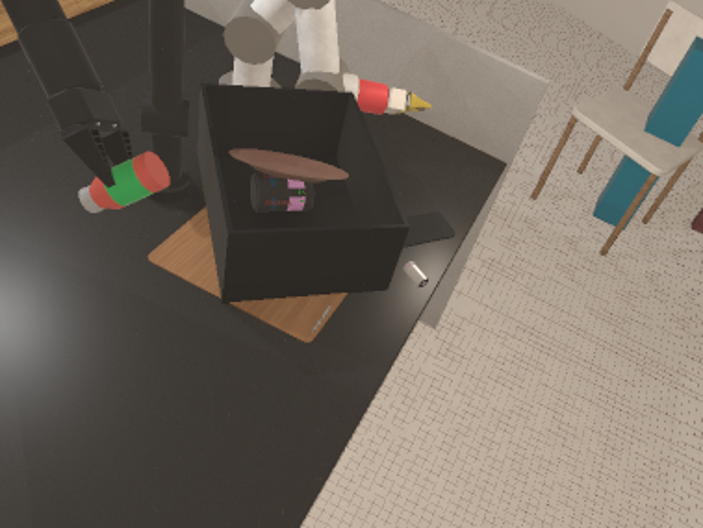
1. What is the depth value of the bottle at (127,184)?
Approximately 0.74 m.
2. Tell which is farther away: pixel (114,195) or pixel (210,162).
Pixel (210,162) sits farther back.
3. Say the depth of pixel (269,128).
Its depth is about 1.37 m.
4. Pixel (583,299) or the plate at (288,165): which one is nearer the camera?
The plate at (288,165) sits closer.
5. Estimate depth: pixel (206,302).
Estimated at 1.13 m.
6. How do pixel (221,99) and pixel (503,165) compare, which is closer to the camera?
It's pixel (221,99).
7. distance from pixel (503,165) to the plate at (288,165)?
The distance is about 0.57 m.
